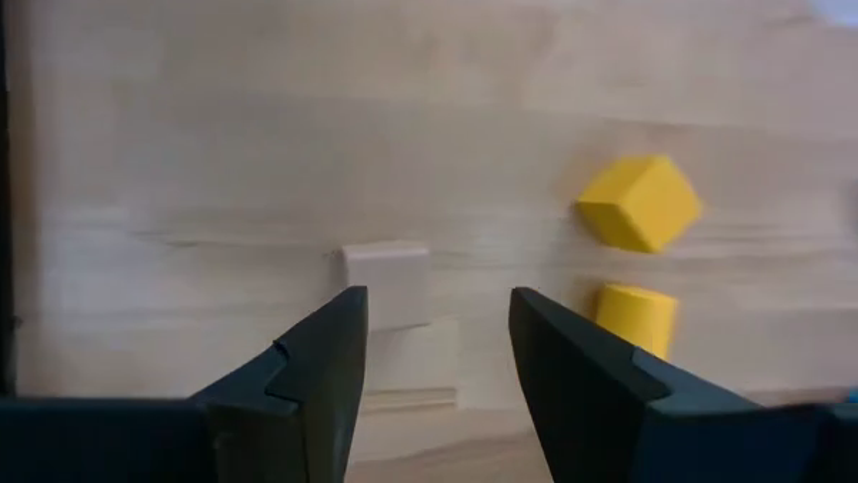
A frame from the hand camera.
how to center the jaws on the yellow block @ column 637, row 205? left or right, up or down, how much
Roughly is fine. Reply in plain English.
To point right at the yellow block @ column 637, row 205, I need to shift 8 cm to the right and 0 cm up.
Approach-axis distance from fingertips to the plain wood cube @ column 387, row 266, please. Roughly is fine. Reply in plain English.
The plain wood cube @ column 387, row 266 lies ahead of the gripper tips, along the gripper axis, by 7 cm.
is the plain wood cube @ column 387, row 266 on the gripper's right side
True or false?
false
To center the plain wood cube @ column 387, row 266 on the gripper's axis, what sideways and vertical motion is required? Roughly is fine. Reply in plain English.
To center the plain wood cube @ column 387, row 266 on the tool axis, the gripper moves 2 cm to the left and 2 cm down.
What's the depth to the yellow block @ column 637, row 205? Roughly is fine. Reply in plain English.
The distance from the camera to the yellow block @ column 637, row 205 comes out to 18 cm.
